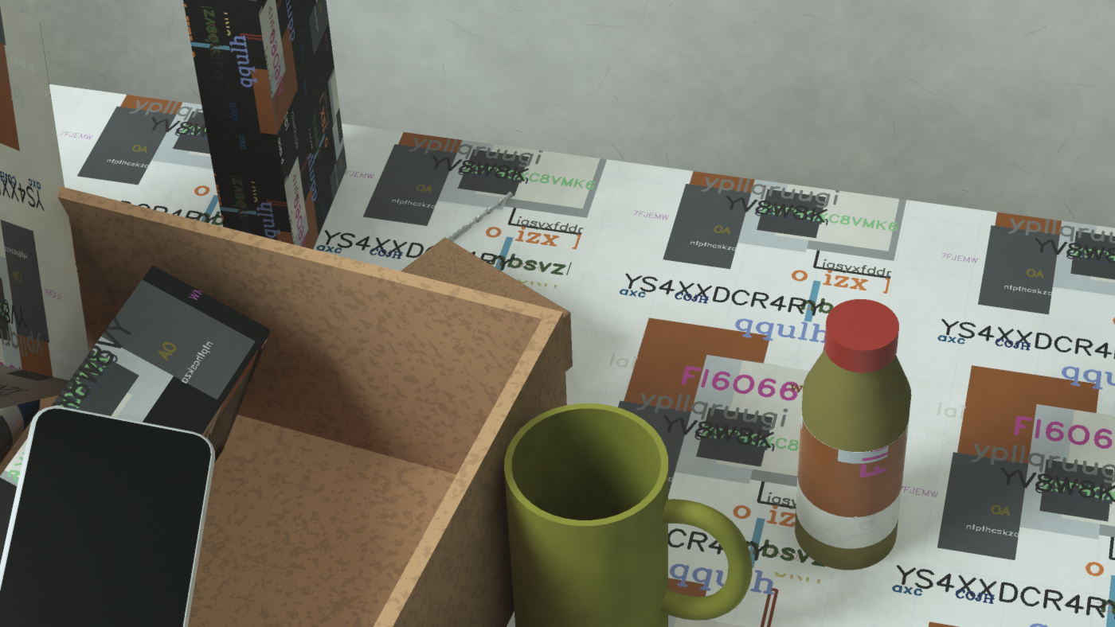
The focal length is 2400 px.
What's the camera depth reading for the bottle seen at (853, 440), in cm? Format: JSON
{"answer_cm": 100.3}

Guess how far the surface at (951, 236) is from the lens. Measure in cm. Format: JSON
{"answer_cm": 121.3}

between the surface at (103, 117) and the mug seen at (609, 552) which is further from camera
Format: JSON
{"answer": "surface at (103, 117)"}

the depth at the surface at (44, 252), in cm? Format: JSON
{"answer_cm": 105.0}

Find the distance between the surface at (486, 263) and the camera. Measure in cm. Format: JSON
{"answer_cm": 115.5}

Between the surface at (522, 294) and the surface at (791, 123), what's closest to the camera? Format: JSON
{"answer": "surface at (522, 294)"}

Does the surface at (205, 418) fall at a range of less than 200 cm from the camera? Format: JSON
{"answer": true}

